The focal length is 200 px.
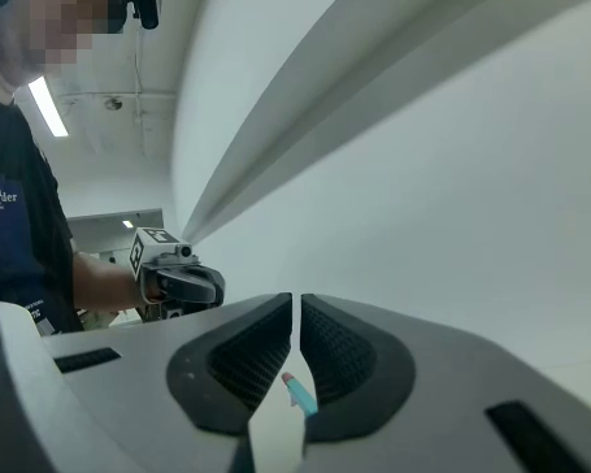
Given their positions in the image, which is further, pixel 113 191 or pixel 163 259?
pixel 113 191

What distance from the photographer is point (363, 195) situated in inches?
16.06

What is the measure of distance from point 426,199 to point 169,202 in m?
3.60

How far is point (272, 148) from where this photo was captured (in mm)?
645

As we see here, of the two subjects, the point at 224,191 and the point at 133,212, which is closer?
the point at 224,191

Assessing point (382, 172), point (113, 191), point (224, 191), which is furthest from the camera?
point (113, 191)

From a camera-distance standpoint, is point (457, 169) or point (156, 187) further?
point (156, 187)

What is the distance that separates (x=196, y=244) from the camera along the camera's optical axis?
7.412 feet

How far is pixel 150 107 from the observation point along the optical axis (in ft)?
5.74

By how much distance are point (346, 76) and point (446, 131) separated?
26.5cm

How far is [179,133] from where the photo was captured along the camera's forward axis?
58.46 inches

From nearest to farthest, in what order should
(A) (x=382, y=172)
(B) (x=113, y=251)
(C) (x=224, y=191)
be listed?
(A) (x=382, y=172) → (C) (x=224, y=191) → (B) (x=113, y=251)

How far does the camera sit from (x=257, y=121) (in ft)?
1.54

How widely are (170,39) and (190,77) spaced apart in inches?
28.73

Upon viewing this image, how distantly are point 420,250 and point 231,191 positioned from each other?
932 mm

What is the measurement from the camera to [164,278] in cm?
24.5

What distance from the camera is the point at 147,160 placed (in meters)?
2.80

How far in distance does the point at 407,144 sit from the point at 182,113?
69.58 inches

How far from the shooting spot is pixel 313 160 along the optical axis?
500mm

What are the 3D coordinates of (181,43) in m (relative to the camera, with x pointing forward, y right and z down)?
(1.121, -1.086, -1.742)

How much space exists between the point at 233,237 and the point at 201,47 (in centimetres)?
116.3

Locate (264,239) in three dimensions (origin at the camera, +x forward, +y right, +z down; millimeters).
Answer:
(808, -128, 15)

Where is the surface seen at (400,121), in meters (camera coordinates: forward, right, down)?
(0.301, 0.200, -0.207)
